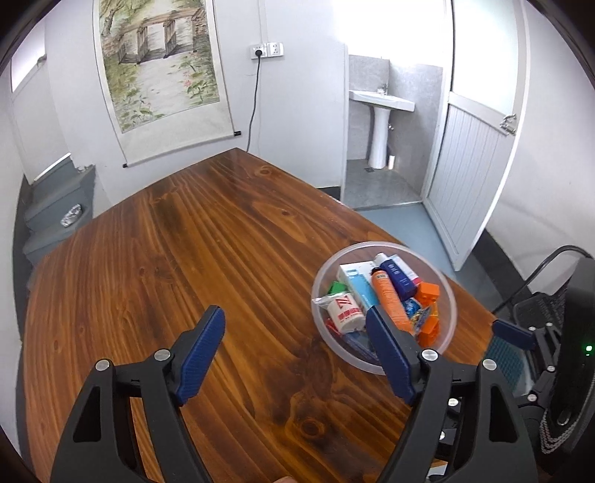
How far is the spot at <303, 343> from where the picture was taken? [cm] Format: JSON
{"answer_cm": 30.1}
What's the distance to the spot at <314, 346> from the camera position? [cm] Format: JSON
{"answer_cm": 29.7}
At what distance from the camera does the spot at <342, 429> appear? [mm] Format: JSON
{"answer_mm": 211}
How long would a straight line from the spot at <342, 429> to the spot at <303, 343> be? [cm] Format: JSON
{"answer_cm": 13.4}
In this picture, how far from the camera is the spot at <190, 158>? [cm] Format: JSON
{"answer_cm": 119.1}
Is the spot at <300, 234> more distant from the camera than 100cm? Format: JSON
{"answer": false}
